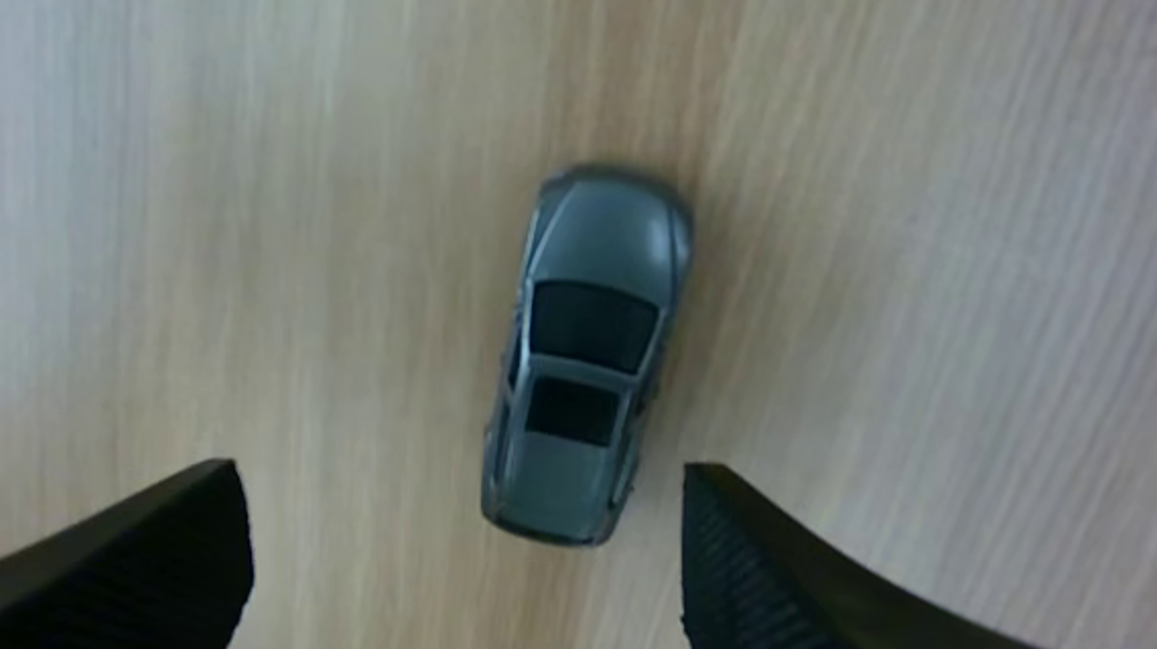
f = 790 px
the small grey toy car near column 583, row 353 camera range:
12 cm.
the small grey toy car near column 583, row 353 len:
6 cm.
